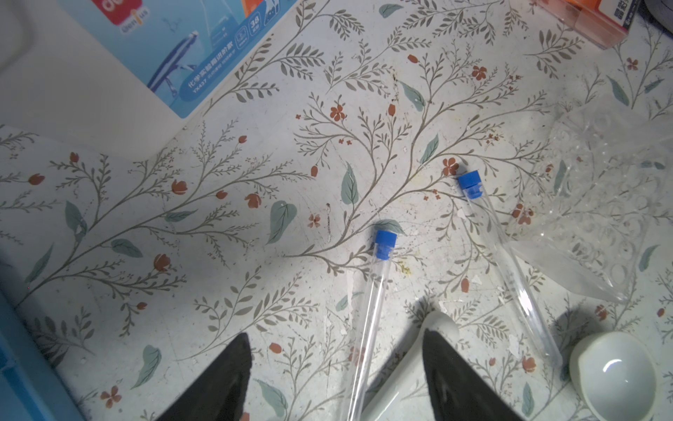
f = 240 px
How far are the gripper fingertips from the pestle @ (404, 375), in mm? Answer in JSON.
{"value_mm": 109}
